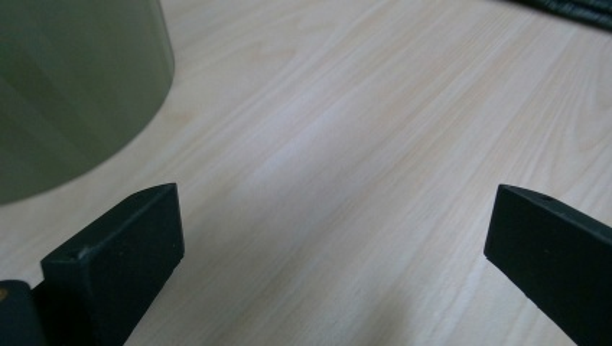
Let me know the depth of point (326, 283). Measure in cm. 13.2 cm.
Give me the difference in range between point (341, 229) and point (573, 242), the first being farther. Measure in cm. 8.1 cm.
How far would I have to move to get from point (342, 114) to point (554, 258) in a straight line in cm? 12.6 cm.
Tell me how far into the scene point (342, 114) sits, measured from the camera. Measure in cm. 17.8 cm.
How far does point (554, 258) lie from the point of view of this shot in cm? 6.7 cm.
